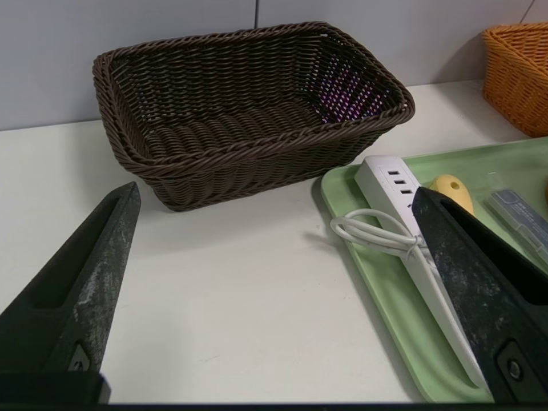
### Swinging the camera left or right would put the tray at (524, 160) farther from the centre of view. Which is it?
left

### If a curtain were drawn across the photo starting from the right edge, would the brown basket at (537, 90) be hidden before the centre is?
yes

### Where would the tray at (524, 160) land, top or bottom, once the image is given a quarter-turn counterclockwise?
top

